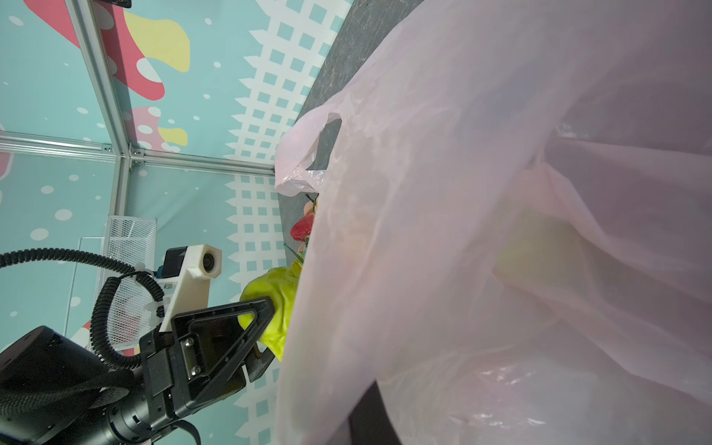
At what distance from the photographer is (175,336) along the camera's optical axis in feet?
0.64

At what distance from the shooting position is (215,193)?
820 mm

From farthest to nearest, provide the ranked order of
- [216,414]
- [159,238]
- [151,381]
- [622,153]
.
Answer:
1. [159,238]
2. [216,414]
3. [151,381]
4. [622,153]

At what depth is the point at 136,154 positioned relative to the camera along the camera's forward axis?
715mm

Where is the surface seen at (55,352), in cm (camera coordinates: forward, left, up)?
(19.1, 22.7, -10.0)

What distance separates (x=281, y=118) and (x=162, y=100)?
29.0 centimetres

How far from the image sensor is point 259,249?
32.46 inches

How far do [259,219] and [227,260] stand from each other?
163 mm

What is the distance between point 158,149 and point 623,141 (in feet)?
3.15

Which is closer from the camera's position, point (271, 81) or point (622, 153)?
point (622, 153)

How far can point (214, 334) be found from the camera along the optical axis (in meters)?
0.21

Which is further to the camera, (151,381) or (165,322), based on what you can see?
(165,322)

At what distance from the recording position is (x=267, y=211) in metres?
0.89

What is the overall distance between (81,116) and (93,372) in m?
0.68

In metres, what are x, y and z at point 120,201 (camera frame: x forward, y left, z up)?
(0.667, 0.616, 0.029)

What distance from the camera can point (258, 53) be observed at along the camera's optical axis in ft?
1.85

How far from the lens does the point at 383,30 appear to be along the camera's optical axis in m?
0.40

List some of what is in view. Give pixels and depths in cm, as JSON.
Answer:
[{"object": "big green fruit", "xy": [277, 292], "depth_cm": 23.1}]
